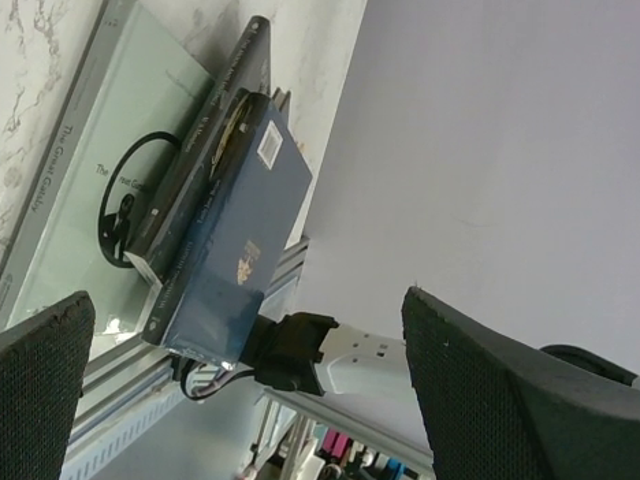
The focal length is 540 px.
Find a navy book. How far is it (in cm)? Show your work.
Position in the image: (209, 298)
Edge pixels: (185, 356), (287, 125)
Size in the image = sqrt((287 - 185)^2 + (356 - 125)^2) = 253 px
Real size ≈ 21.6 cm
Distance from the camera = focal length * real size / size in the image = 540 * 21.6 / 253 = 46.1 cm
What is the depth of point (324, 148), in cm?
82.6
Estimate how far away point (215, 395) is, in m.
0.751
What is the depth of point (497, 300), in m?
0.809
